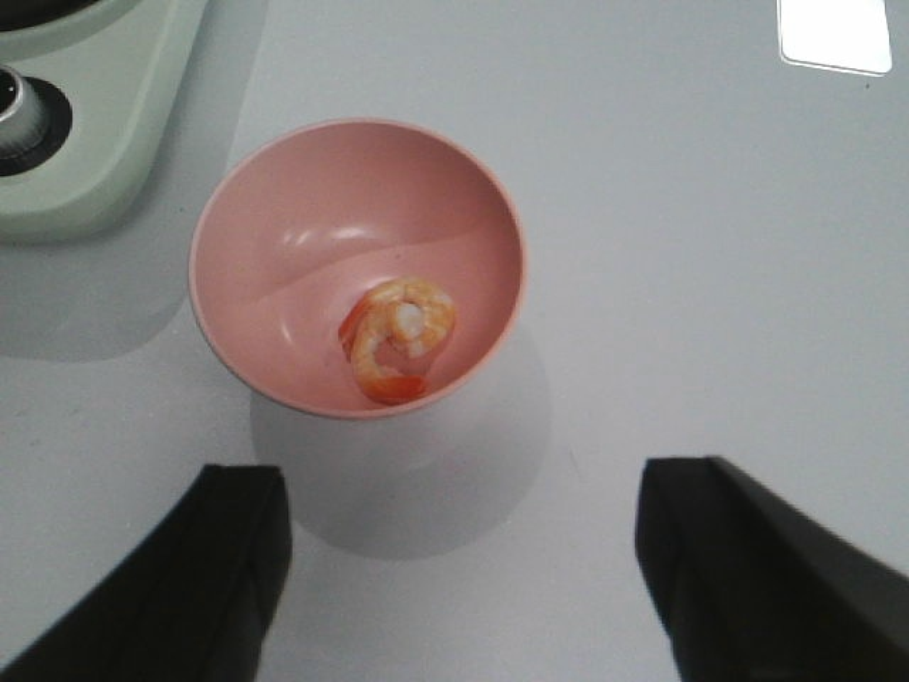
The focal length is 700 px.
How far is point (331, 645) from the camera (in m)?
0.284
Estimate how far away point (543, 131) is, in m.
0.384
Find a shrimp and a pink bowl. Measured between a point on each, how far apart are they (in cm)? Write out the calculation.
Shrimp: pixel (408, 313), depth: about 30.6 cm
Pink bowl: pixel (343, 206), depth: about 33.0 cm
Gap in the image plane: about 6.0 cm
Depth gap = 33.0 - 30.6 = 2.4 cm
Distance = sqrt(gap in the image plane^2 + depth gap^2) = sqrt(6.0^2 + 2.4^2) = 6.5 cm
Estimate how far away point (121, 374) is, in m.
0.323
